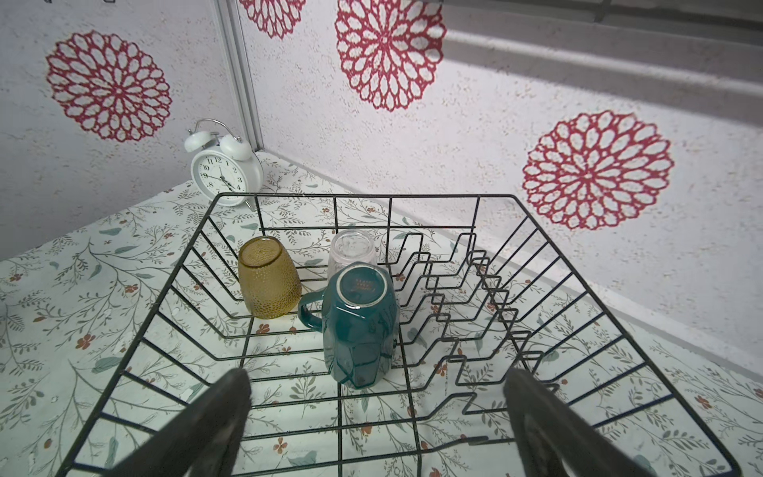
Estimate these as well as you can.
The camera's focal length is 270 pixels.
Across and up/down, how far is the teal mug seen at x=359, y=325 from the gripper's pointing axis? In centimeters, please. 1.9 left, then 8.6 down
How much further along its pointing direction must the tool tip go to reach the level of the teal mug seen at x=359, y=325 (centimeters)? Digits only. 11.6
